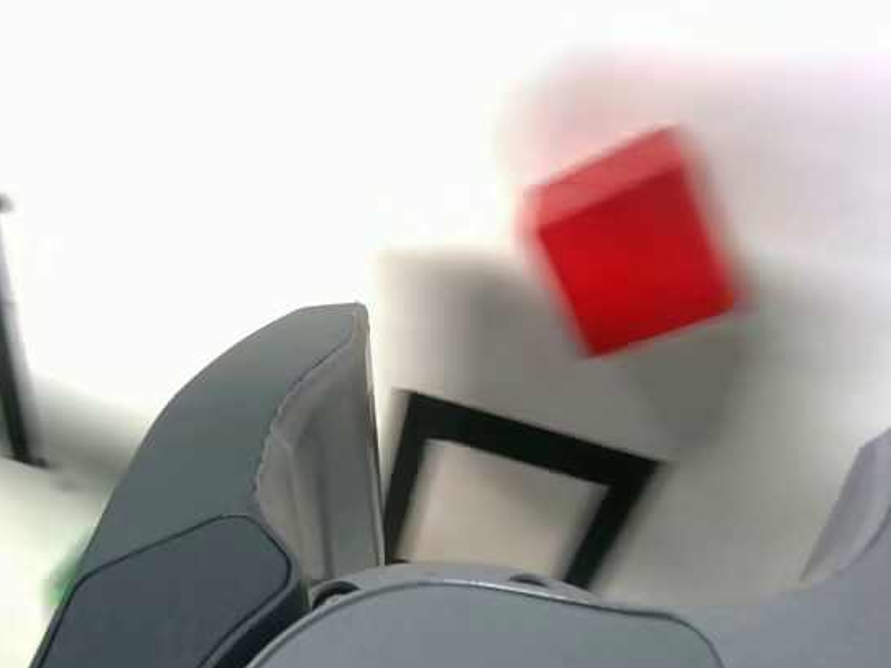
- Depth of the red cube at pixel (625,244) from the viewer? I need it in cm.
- 15.6 cm
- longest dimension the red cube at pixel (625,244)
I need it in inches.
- 2.0 in
